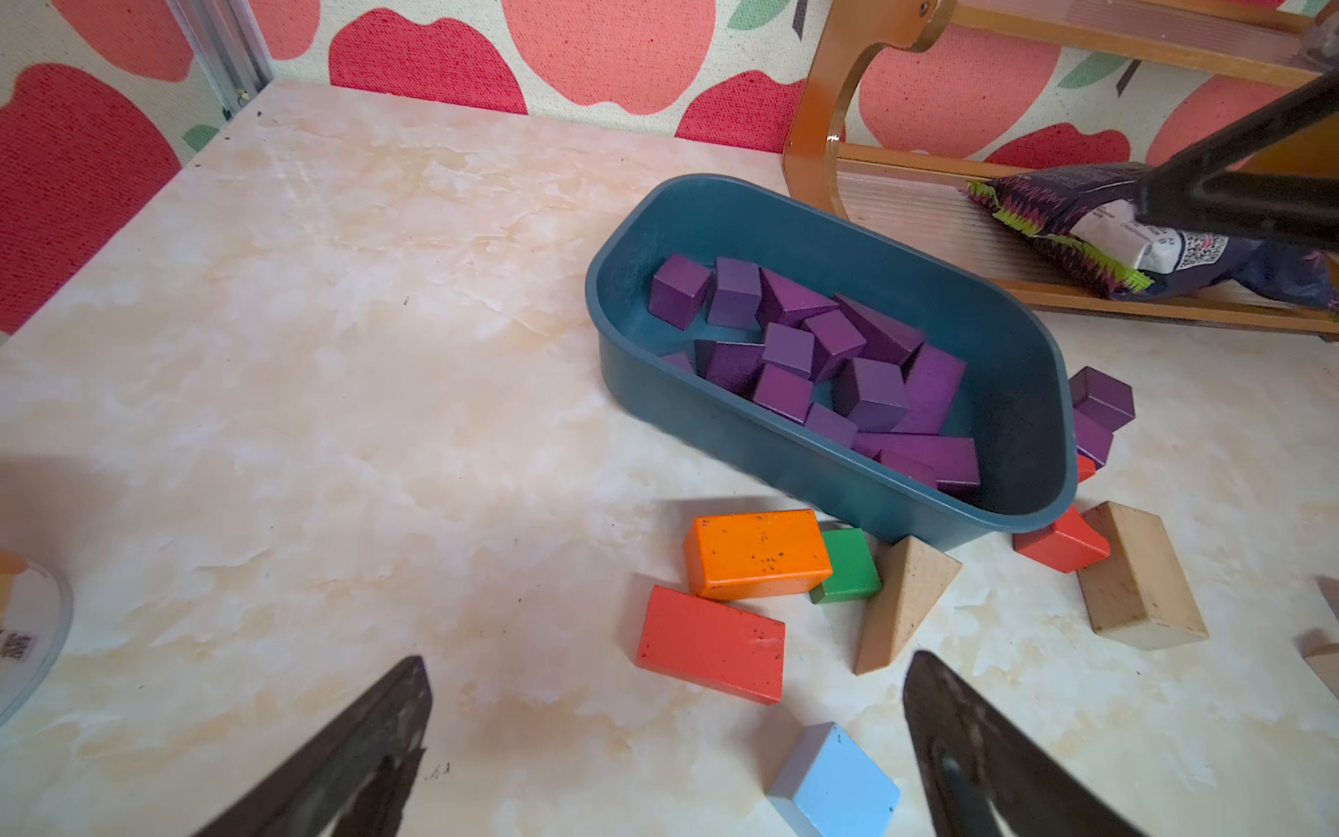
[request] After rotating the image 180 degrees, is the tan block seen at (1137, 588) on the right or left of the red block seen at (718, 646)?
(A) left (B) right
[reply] A
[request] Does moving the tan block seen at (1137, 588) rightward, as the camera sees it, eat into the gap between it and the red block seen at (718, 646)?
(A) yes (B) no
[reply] B
